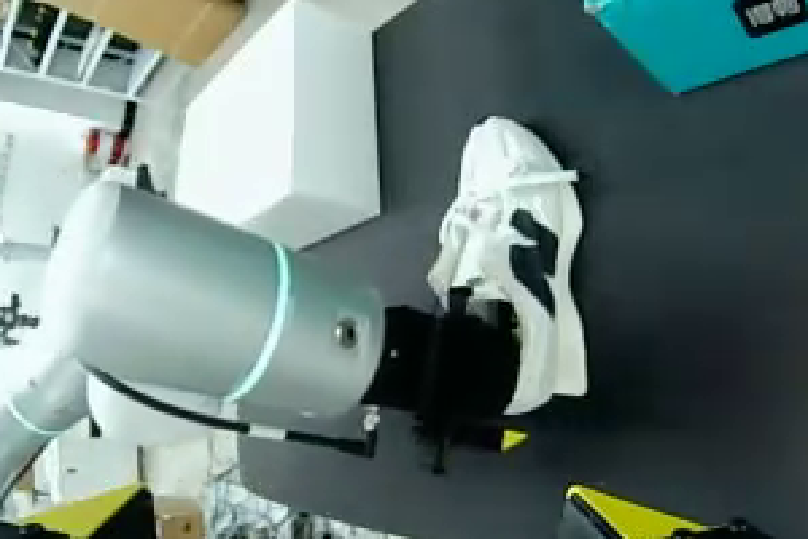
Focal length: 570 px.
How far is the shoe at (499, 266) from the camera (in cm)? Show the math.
Physical size ~ 12.6 cm
Edge pixels: (431, 269), (569, 264)
Size in pixels = sqrt((569 - 431)**2 + (269 - 264)**2) = 138 px
Distance from the camera = focal length * physical size / size in pixels = 570 * 12.6 / 138 = 52.0 cm
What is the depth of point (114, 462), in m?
3.548
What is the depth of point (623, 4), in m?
0.323
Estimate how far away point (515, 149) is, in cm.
49.0
